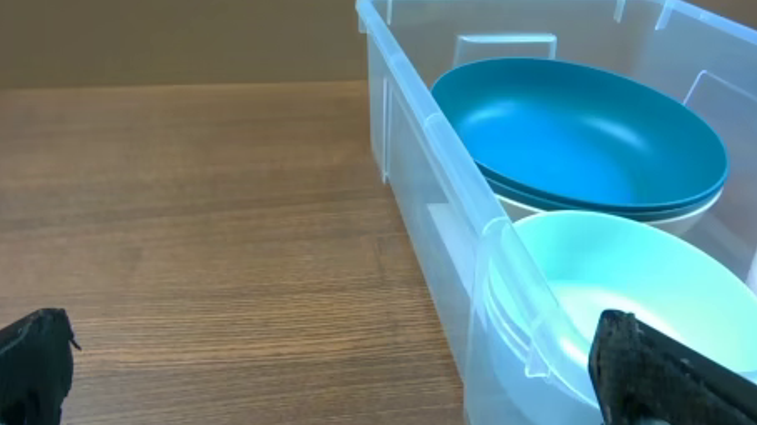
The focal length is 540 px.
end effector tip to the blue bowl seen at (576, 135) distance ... 40.4 centimetres
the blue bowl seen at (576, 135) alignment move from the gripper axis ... 19.8 centimetres right, then 11.7 centimetres down
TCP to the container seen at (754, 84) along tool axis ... 28.3 centimetres
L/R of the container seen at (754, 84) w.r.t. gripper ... right
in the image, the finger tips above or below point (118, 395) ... above
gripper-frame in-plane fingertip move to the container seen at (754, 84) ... 29.2 centimetres right, then 5.4 centimetres down
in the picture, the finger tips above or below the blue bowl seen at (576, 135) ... below
